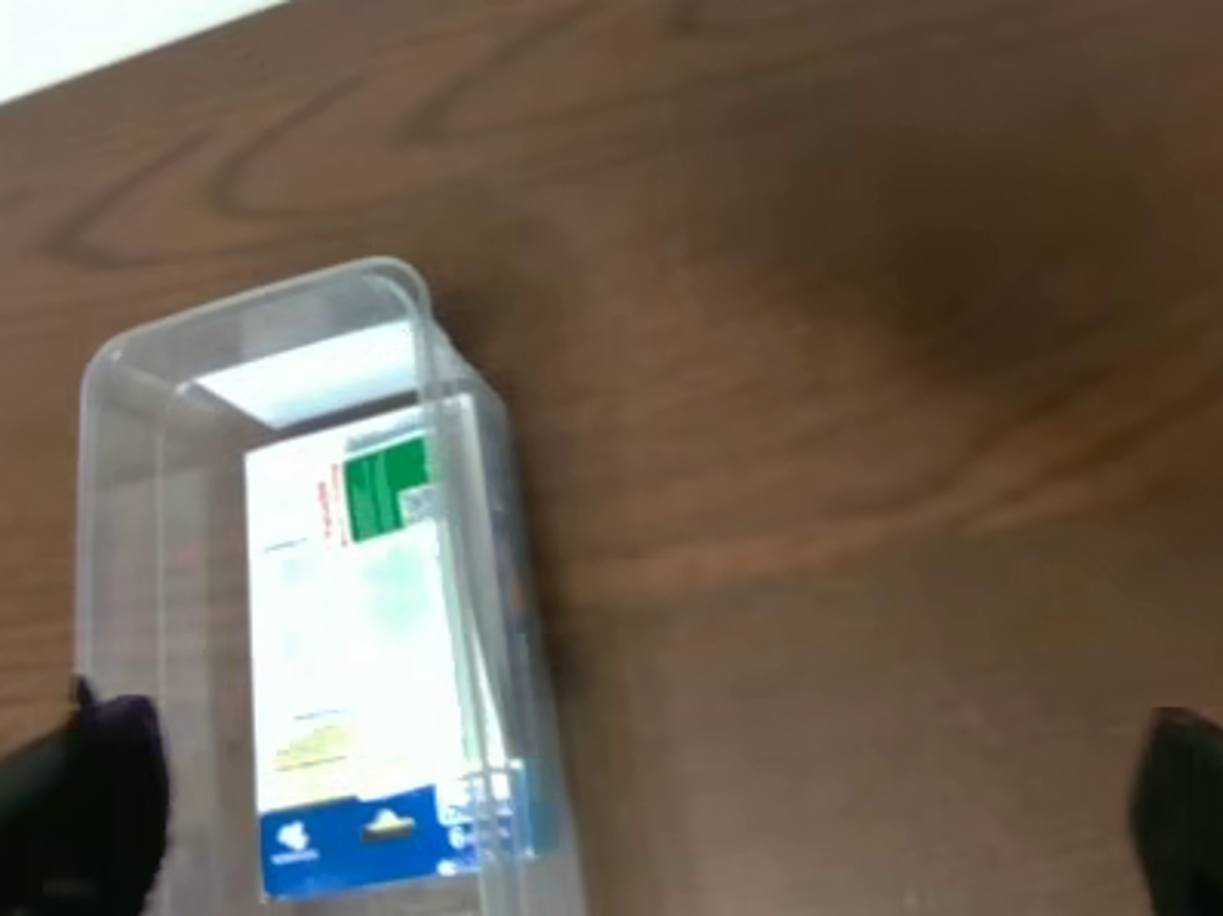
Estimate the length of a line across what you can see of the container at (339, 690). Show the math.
Physical size ≈ 14.3 cm
Edge pixels: (94, 681), (531, 609)
Size in the image = sqrt((531 - 94)^2 + (681 - 609)^2) = 443 px
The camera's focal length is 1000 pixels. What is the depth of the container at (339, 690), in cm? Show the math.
Depth = focal length * physical size / size in the image = 1000 * 14.3 / 443 = 32.3 cm
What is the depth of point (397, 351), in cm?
37.9
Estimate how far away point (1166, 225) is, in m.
0.374
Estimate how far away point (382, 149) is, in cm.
47.3
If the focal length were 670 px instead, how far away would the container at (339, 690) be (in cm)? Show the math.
Depth = focal length * physical size / size in the image = 670 * 14.3 / 443 = 21.6 cm
